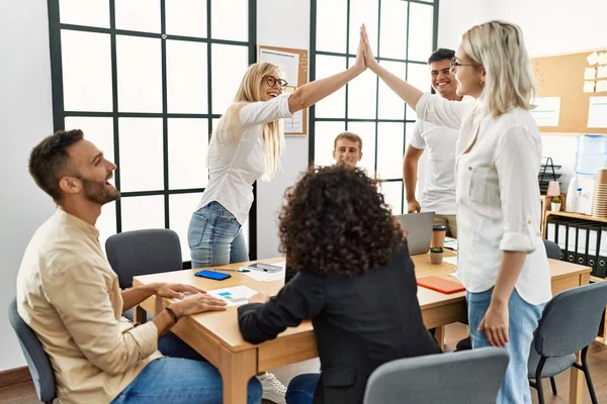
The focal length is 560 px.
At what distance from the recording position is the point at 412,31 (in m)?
4.71

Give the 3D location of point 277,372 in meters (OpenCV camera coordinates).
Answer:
(-0.15, 1.00, 3.29)

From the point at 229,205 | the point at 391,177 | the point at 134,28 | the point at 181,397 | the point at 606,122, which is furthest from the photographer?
the point at 391,177

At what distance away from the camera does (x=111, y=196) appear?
1.89 meters

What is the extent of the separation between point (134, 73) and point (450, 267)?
7.23 feet

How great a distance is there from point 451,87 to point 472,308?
173 centimetres

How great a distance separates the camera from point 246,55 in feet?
12.5

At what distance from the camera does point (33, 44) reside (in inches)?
118

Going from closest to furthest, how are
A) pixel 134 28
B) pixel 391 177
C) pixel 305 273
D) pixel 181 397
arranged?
pixel 305 273, pixel 181 397, pixel 134 28, pixel 391 177

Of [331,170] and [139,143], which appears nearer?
[331,170]

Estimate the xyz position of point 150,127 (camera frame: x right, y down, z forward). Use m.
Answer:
(-0.97, -0.47, 3.54)

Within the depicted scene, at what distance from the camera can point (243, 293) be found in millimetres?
2137

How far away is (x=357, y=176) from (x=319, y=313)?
0.38 meters

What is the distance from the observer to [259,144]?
9.33ft

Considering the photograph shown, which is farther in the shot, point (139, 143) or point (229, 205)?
point (139, 143)

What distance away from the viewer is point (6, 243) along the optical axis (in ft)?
9.93

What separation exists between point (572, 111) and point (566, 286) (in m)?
2.27

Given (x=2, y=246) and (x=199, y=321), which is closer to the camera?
(x=199, y=321)

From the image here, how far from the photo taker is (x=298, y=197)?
1500 millimetres

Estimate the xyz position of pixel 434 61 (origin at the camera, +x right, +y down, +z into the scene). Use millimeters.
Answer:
(743, -800, 3172)

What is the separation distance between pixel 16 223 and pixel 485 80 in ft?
8.29

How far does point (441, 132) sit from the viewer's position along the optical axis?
326cm

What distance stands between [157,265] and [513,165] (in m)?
2.00
